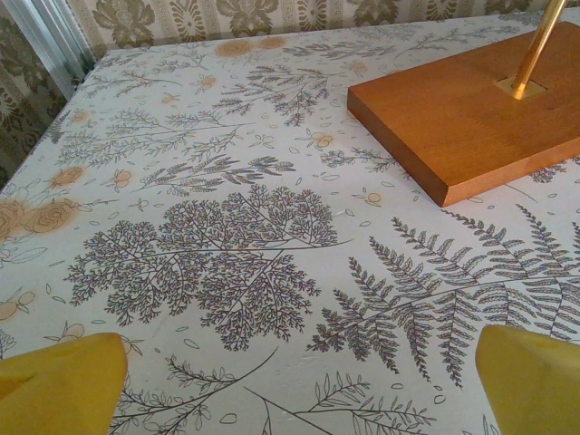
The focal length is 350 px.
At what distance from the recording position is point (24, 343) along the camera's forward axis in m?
0.179

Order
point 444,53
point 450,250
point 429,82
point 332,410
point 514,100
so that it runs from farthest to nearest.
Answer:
point 444,53, point 429,82, point 514,100, point 450,250, point 332,410

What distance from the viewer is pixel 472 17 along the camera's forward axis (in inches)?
14.42

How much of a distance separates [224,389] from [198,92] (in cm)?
25.9

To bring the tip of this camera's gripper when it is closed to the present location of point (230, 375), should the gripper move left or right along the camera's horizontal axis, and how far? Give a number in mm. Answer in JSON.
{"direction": "left", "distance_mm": 30}

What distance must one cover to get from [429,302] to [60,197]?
0.251 metres

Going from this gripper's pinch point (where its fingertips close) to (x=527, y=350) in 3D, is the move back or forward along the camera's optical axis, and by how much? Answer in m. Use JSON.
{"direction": "back", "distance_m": 0.019}

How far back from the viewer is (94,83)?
1.167 feet

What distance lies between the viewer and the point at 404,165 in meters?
0.229

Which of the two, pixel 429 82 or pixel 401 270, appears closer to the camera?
pixel 401 270

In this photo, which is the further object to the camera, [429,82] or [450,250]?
[429,82]

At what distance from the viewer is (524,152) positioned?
207 mm

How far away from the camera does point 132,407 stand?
154 mm

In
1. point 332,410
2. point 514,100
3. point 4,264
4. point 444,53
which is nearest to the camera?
point 332,410

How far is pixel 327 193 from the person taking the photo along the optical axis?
0.738 feet

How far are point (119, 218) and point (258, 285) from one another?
0.361 feet

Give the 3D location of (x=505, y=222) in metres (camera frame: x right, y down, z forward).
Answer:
(0.119, 0.002, 0.197)

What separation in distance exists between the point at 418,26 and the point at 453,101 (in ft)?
0.553

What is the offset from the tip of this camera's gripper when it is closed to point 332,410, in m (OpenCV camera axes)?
(0.014, 0.046, 0.052)

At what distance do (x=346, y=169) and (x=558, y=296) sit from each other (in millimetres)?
135

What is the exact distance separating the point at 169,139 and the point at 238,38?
0.583 feet

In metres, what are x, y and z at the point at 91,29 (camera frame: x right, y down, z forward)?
(-0.236, -0.221, 0.408)

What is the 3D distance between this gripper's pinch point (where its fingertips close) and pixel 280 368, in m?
0.073

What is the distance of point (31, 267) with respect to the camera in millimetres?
210

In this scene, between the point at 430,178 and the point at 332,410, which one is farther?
the point at 430,178

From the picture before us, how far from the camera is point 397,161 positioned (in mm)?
236

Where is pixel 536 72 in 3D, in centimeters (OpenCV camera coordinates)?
(18.0, -10.7, 25.8)
